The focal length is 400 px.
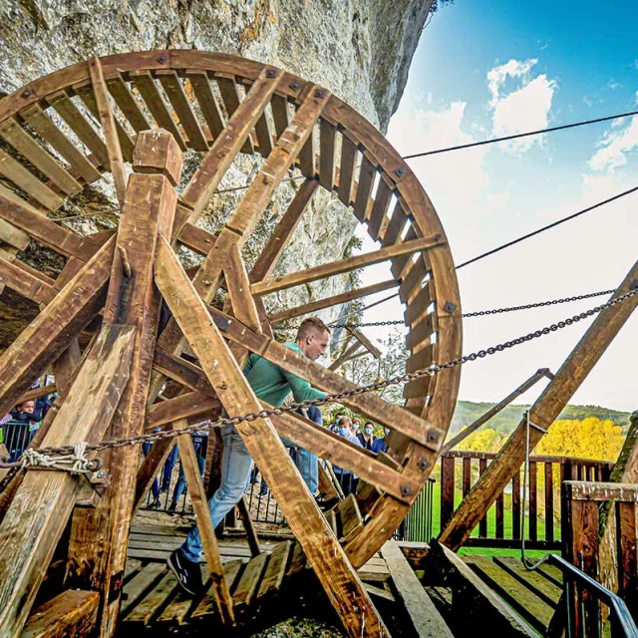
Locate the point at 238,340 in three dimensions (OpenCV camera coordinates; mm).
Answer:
(-568, 152, 2855)

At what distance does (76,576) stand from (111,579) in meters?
0.19

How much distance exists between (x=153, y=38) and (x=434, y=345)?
5773mm

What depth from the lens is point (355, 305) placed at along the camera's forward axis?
16484 millimetres

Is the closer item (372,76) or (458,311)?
(458,311)

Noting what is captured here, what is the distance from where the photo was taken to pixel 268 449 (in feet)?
7.61

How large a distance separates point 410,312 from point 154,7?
5540mm

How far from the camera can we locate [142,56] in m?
3.38

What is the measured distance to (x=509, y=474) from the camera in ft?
12.7

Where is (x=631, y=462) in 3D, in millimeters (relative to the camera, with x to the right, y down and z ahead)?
(2580, 1181, 3330)

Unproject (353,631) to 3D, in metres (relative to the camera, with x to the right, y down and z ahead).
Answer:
(0.19, 1.73, 2.23)

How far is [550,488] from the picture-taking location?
5355 mm

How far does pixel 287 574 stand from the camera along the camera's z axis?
9.05 ft

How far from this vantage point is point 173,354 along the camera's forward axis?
2850 mm

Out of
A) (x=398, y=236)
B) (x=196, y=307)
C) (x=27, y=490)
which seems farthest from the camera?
(x=398, y=236)

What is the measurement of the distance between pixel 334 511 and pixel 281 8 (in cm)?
962

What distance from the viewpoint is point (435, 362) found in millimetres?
3180

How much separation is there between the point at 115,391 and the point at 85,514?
71 centimetres

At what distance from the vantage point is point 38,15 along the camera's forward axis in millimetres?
4320

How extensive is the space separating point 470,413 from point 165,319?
129 ft

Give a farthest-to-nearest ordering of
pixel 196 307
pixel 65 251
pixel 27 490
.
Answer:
pixel 65 251 → pixel 196 307 → pixel 27 490

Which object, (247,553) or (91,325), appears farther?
(247,553)

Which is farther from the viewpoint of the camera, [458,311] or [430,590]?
[430,590]
